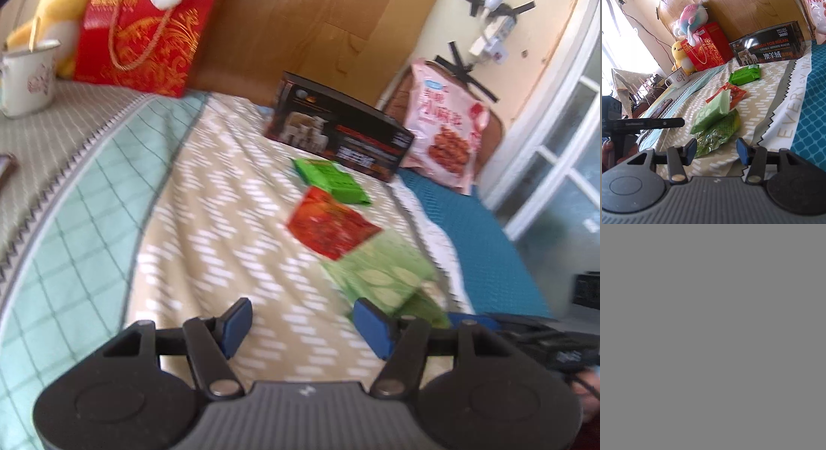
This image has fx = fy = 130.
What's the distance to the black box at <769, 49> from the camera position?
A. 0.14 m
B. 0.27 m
B.

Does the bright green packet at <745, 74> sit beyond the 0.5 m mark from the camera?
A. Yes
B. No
B.

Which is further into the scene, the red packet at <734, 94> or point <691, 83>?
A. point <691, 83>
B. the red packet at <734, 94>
A.

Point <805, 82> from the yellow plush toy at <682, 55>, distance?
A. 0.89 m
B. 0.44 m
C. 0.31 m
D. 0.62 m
D.

